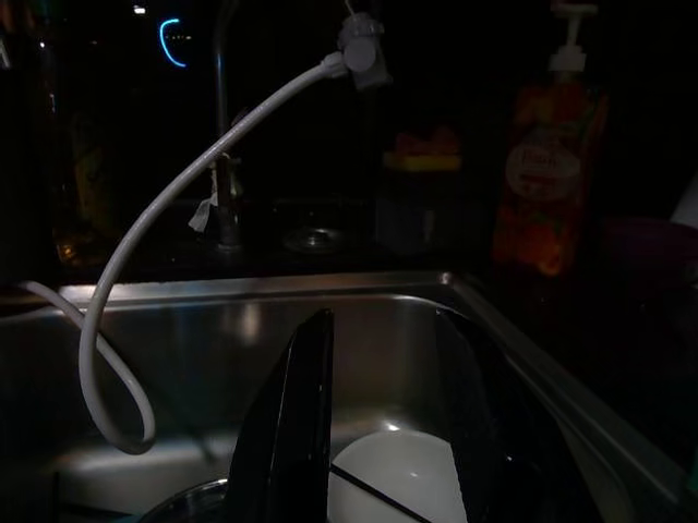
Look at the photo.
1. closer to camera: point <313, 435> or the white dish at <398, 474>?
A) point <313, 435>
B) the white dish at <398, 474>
A
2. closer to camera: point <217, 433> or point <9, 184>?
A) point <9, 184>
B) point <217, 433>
A
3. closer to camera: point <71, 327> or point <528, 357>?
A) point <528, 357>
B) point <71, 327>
A
